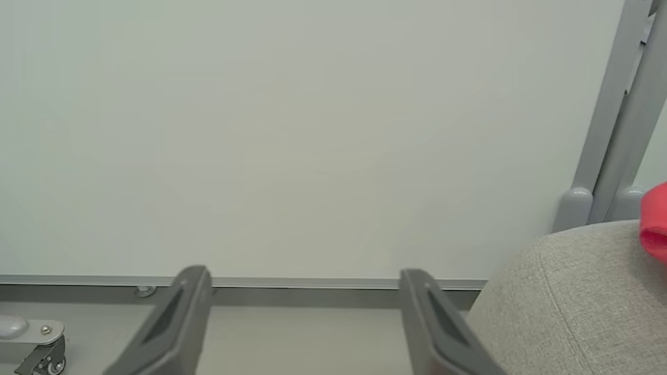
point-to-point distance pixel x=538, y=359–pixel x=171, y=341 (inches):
11.6
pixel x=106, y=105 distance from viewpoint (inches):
24.1
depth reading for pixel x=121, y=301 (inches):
31.9
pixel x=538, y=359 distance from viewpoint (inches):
12.3
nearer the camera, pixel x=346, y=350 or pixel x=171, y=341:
pixel x=171, y=341
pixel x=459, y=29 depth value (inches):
22.4
